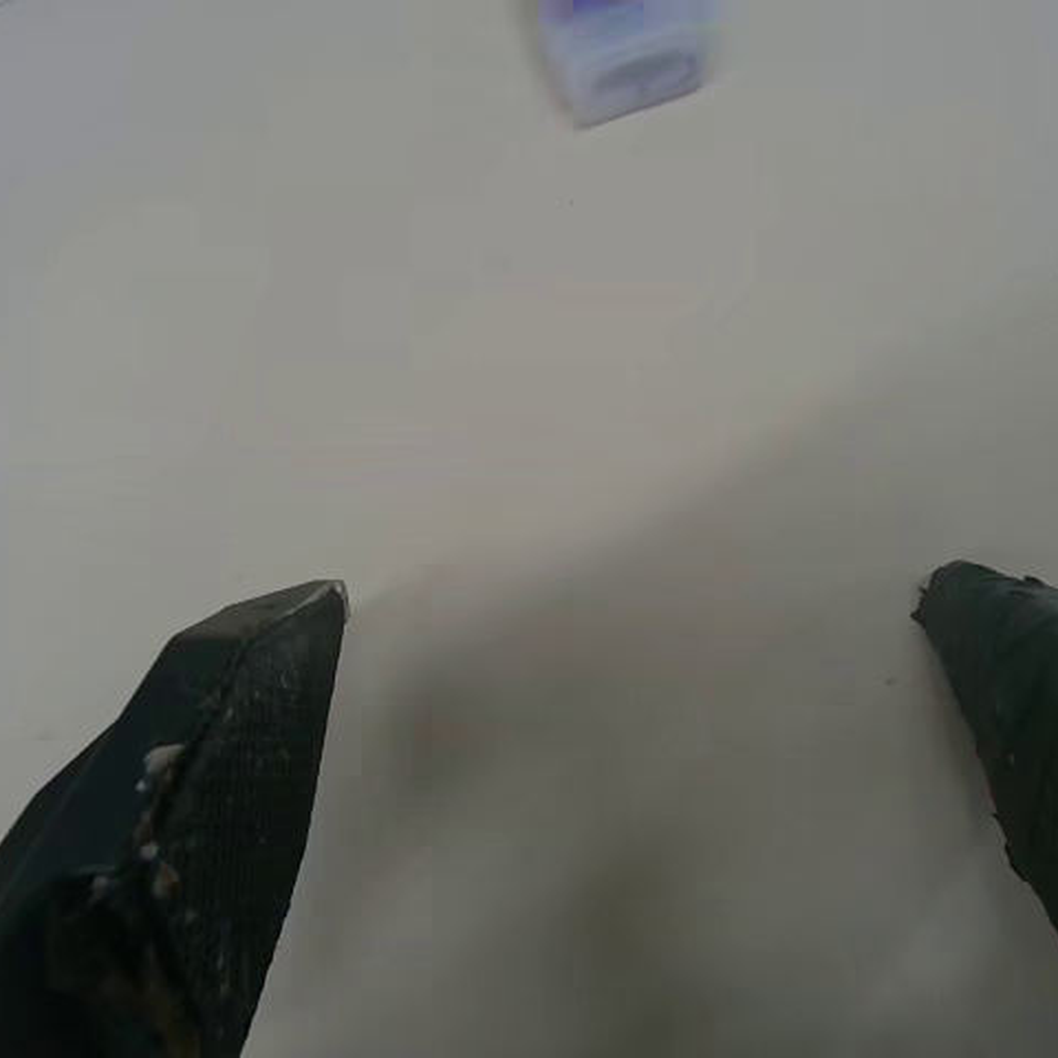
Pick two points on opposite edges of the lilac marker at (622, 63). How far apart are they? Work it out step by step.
Physical size ≈ 3.0 cm
Edge pixels: (541, 63), (710, 63)
Size in pixels = 710 - 541 = 169 px
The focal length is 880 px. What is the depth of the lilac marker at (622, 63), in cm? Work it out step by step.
Distance from the camera = focal length * physical size / size in pixels = 880 * 3.0 / 169 = 15.6 cm
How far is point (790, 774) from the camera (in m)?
0.099
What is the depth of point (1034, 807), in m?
0.078
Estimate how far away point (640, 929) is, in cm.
9.3
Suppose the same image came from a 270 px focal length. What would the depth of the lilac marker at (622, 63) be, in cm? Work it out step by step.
Distance from the camera = focal length * physical size / size in pixels = 270 * 3.0 / 169 = 4.8 cm
